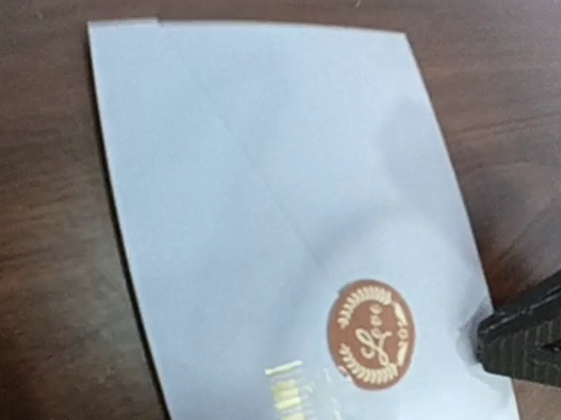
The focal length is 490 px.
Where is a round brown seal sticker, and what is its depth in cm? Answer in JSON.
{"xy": [371, 330], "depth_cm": 13.1}
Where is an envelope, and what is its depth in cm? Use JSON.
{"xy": [308, 275], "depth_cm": 12.5}
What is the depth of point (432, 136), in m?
0.16
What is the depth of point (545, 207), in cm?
19.0
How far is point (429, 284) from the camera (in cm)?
14.5
